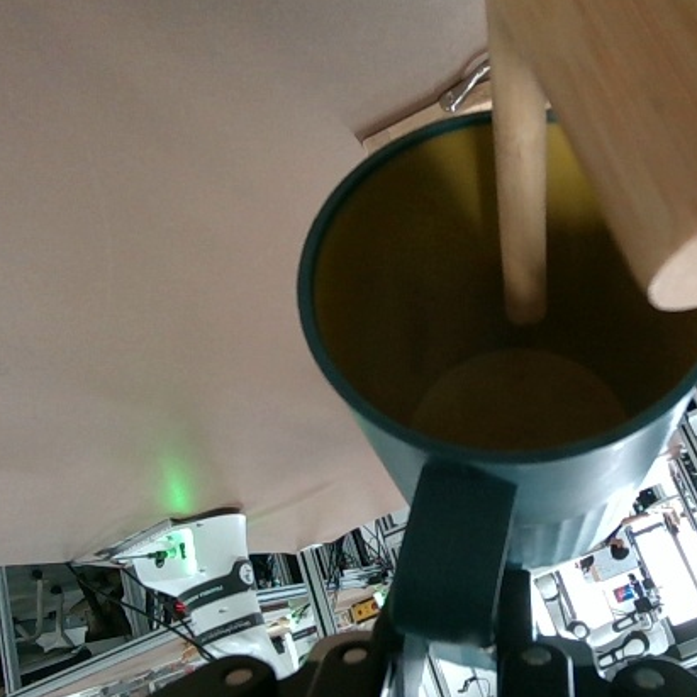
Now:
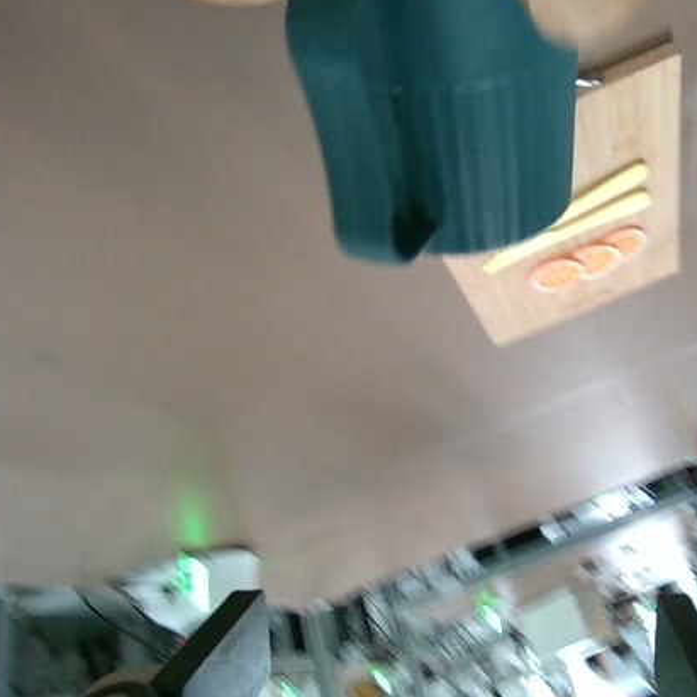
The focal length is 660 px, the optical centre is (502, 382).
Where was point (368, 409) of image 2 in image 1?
hidden
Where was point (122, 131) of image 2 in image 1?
[37, 126]
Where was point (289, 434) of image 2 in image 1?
[270, 409]
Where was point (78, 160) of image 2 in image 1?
out of view
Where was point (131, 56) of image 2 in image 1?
[32, 38]
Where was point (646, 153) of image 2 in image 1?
hidden
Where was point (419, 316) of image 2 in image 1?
hidden
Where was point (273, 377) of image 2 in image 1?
[248, 359]
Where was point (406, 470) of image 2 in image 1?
hidden
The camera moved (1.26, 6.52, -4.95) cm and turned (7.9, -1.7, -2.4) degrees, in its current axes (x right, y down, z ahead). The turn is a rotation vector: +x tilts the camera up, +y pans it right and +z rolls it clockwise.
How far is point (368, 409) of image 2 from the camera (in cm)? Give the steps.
In image 1: hidden, so can't triangulate
Depth ≈ 87.9 cm
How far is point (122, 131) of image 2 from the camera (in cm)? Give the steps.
In image 1: (37, 126)
Lens distortion: small
Corrected for the turn = (37, 126) rotated by (-7.9, 1.7, 2.4) degrees = (93, 212)
Parallax in y = 212 - 131 = 81 px
Pixels from centre = 212 - 382 = -170 px
Depth = (focal length * move down - pixels from centre * move ahead) / parallax = (660 * 6.52 - (-170) * (-4.95)) / 81 = (4303.2 - 841.5) / 81 = 3461.7 / 81 = 42.7 cm
